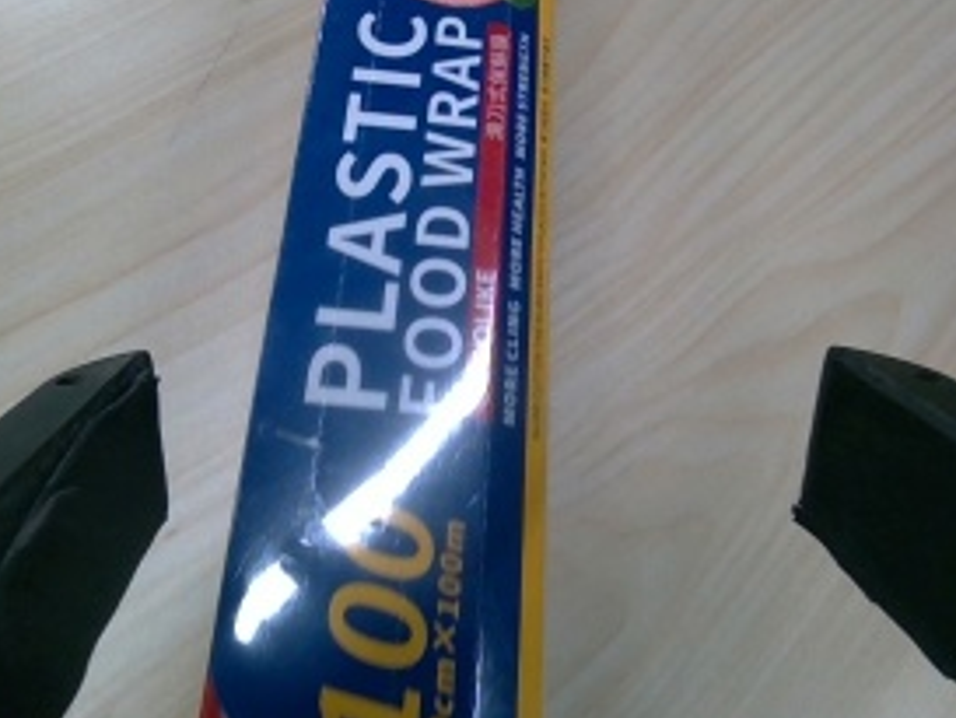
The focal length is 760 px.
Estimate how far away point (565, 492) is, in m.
0.181
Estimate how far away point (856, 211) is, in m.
0.225
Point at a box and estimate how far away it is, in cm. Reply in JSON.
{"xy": [376, 660], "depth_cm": 11.1}
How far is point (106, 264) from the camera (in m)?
0.182
